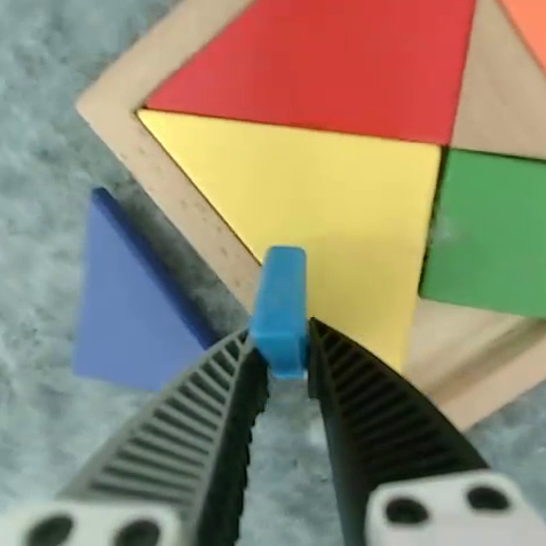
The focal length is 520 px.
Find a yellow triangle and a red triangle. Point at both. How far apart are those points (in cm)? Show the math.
Yellow triangle: pixel (347, 197), depth ≈ 12.0 cm
Red triangle: pixel (370, 65), depth ≈ 11.3 cm
Difference in the image plane ≈ 2.8 cm
Depth difference = 12.0 − 11.3 = 0.7 cm
Total distance = √(difference in the image plane² + depth difference²) = √(2.8² + 0.7²) = 2.9 cm
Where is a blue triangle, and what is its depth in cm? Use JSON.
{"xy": [141, 333], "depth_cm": 13.0}
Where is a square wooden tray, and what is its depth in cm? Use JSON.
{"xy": [472, 357], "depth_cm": 13.6}
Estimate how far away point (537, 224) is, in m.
0.121
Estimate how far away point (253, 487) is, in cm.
15.0
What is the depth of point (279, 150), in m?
0.118
